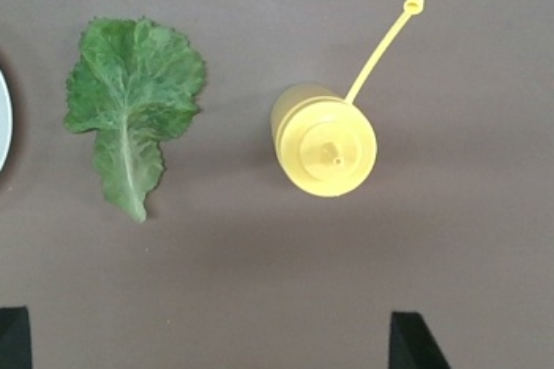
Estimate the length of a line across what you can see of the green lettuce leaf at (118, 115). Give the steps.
Actual size ≈ 13.8 cm
Edges: (94, 166), (162, 27)
Size in pixels = √((162 - 94)² + (166 - 27)²) = 155 px
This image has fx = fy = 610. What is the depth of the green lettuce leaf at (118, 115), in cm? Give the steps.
Distance = focal length × actual size / size in pixels = 610 × 13.8 / 155 = 54.3 cm
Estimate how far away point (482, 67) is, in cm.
54.4
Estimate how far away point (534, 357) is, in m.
0.57
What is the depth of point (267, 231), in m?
0.56
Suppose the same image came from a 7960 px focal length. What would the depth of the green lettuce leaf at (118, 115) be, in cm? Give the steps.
Distance = focal length × actual size / size in pixels = 7960 × 13.8 / 155 = 708.7 cm
